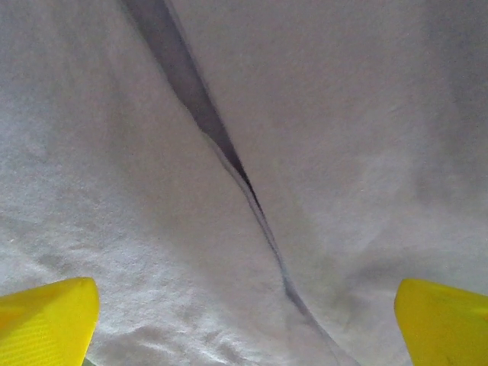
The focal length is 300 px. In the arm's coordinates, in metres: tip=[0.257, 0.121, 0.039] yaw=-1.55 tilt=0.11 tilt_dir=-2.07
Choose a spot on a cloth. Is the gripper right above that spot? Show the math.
Cloth: at (351, 103)
Going straight down, the gripper lands at: (241, 237)
Gap right in the image: about 0.035 m
Gap up in the image: about 0.051 m
Image right, in the arm's axes = (cos(yaw), sin(yaw)) = (cos(-1.55), sin(-1.55)) = (0.021, -1.000)
Image up, in the arm's axes = (-sin(yaw), cos(yaw)) = (1.000, 0.021)
Move = gap right * image right + gap up * image up = 0.035 * (0.021, -1.000) + 0.051 * (1.000, 0.021) = (0.052, -0.034) m
New position = tip + move = (0.257, 0.121) + (0.052, -0.034) = (0.309, 0.087) m
Distance to move = sqrt(0.052^2 + (-0.034)^2) = 0.062 m
Lined up (within 0.02 m)? 0.062 >= 0.02, so no
